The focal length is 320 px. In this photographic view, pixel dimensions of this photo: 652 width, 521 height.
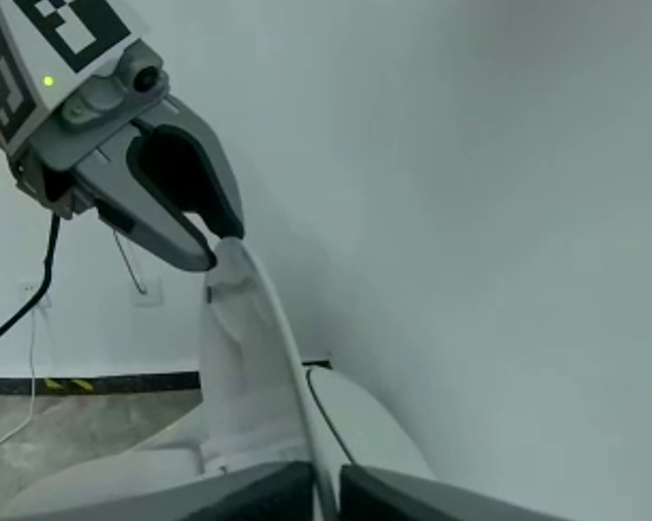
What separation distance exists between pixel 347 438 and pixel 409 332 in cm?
38.5

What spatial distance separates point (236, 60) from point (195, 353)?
0.857 meters

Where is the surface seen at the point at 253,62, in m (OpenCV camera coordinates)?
(-0.158, -0.443, 0.668)

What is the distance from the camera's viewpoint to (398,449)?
0.332 m

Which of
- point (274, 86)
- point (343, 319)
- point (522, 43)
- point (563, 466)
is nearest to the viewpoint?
point (563, 466)

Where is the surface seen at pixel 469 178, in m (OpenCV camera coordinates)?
(0.228, -0.136, 0.495)

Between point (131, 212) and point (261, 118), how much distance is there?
637 millimetres

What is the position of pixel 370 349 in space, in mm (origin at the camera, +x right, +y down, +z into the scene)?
(120, 234, 829)

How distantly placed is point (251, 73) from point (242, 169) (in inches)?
8.79

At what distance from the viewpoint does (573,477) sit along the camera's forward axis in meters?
0.270

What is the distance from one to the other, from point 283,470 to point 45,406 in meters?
1.283

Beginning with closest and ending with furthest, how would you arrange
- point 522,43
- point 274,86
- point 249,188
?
point 522,43 < point 274,86 < point 249,188

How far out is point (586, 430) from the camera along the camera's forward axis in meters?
0.271

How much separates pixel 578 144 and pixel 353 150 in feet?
1.886

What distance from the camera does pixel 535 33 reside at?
35.1 cm

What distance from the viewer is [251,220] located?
0.844 m

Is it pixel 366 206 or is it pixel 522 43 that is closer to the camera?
pixel 522 43

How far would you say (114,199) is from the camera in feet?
0.548

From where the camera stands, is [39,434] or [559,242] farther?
[39,434]

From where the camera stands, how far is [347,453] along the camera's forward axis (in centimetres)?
28.6

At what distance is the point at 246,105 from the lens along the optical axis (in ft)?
2.325

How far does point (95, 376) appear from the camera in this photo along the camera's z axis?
91.9 cm

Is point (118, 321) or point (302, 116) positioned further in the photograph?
point (118, 321)
